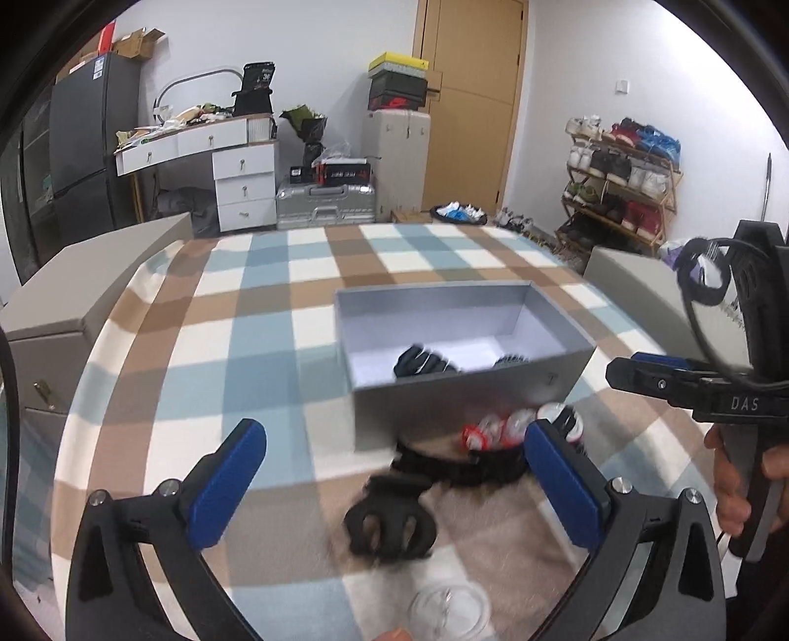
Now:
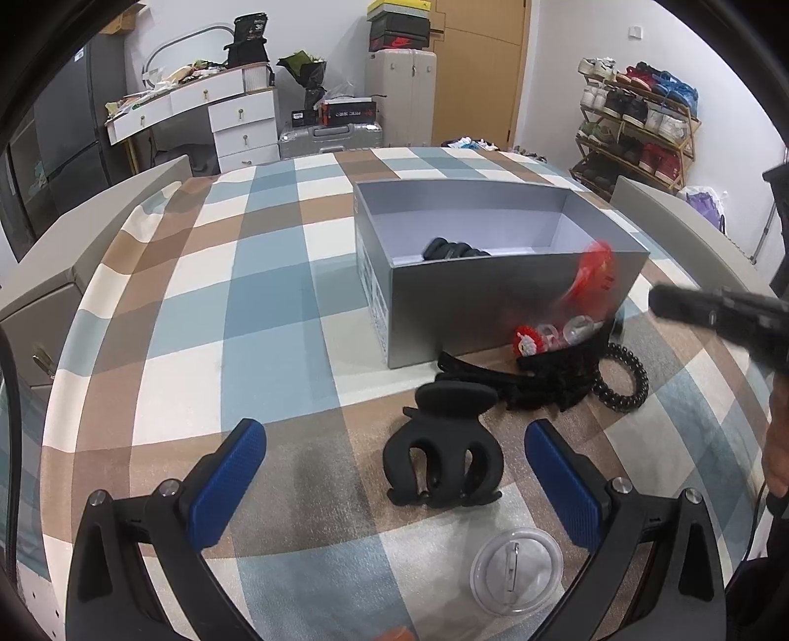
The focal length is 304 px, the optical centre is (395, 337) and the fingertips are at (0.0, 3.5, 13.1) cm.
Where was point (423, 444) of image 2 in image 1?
[376, 513]
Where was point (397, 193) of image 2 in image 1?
[371, 299]
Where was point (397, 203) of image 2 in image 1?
[371, 308]
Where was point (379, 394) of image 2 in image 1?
[347, 472]
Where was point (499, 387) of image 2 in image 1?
[441, 474]
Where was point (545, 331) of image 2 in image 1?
[490, 424]
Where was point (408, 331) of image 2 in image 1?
[372, 426]
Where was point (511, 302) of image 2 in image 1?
[464, 402]
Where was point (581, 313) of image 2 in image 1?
[525, 406]
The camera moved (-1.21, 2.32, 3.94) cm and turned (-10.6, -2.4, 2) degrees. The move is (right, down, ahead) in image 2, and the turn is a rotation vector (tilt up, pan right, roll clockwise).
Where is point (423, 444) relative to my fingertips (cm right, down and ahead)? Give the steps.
In image 1: (376, 513)
Lens distortion: too large to triangulate
Estimated depth ≈ 10.7 cm
Right of the camera = (x − centre x) × depth ÷ focal length = (423 − 395) × 10.7 ÷ 304 = 1.0 cm
Down from the camera = (y − centre y) × depth ÷ focal length = (444 − 337) × 10.7 ÷ 304 = 3.8 cm
From the fingertips = (right, down, depth) − fingertips = (1.0, 3.8, 10.7) − (0.0, 3.5, 13.1) = (1.0, 0.3, -2.4) cm
Between the fingers? yes
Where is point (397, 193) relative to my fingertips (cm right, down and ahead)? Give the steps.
In image 1: (371, 299)
Lens distortion: too large to triangulate
Estimated depth ≈ 18.0 cm
Right of the camera ≈ 0.1 cm
Down from the camera ≈ -9.3 cm
From the fingertips = (right, down, depth) − fingertips = (0.1, -9.3, 18.0) − (0.0, 3.5, 13.1) = (0.1, -12.8, 4.9) cm
Between the fingers? no
